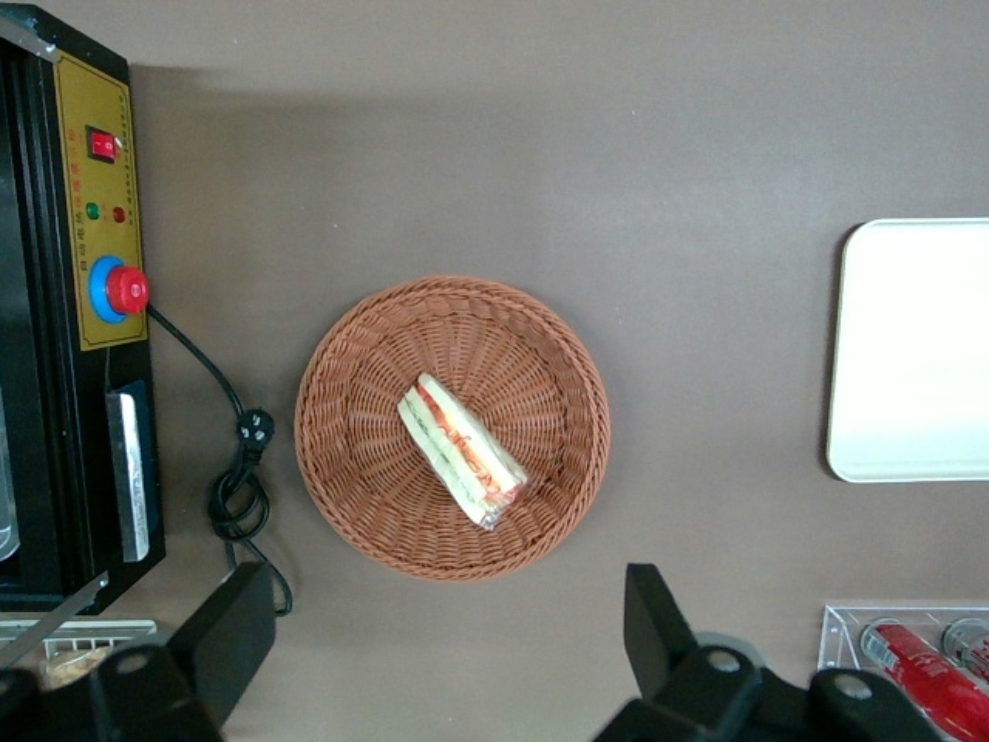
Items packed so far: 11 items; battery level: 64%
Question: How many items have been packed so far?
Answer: 11 items

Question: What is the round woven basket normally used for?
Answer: Holding or serving food

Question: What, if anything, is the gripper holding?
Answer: The gripper is not holding anything.

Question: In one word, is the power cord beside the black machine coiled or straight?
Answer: Coiled

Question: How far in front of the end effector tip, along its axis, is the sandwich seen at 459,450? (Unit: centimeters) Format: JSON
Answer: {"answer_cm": 35.1}

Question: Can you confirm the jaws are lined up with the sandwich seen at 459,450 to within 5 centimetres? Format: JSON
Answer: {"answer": false}

